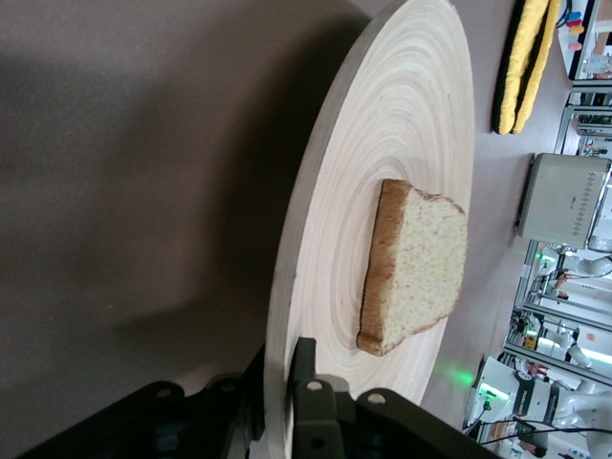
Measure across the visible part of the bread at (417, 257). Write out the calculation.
Actual size ≈ 10.8 cm
Opposite edges: (405, 338), (427, 193)
Size in pixels = √((427 − 405)² + (338 − 193)²) = 147 px
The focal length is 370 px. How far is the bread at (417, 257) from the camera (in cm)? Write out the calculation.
Distance from the camera = focal length × actual size ÷ size in pixels = 370 × 10.8 ÷ 147 = 27.2 cm
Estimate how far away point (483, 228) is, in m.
0.665
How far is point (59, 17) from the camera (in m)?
0.101
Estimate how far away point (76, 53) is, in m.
0.106
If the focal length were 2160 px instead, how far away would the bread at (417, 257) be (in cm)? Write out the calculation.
Distance from the camera = focal length × actual size ÷ size in pixels = 2160 × 10.8 ÷ 147 = 158.7 cm
